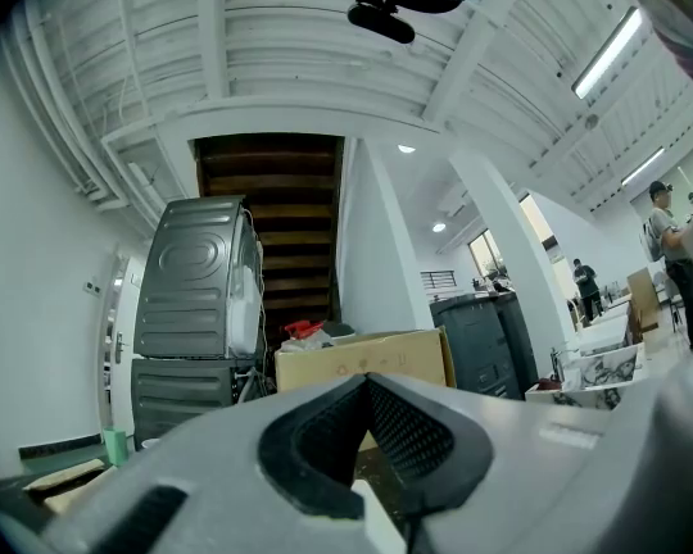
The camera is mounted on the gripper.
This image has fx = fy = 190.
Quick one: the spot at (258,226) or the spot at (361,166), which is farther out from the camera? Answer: spot at (258,226)
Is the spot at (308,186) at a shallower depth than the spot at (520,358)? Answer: No
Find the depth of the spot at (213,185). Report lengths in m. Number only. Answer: 1.40
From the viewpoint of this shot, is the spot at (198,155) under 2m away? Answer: Yes
